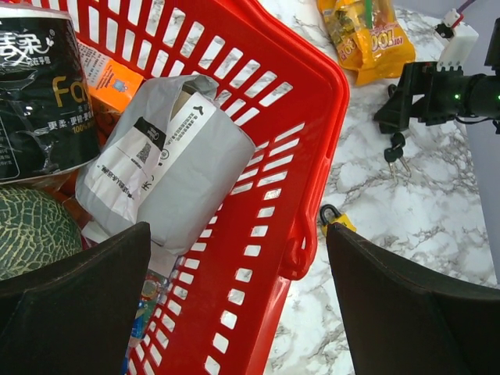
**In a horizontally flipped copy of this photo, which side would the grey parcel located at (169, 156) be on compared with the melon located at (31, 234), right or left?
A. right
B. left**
B

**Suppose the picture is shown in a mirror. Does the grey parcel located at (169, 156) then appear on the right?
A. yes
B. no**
A

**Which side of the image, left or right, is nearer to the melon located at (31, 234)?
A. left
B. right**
A

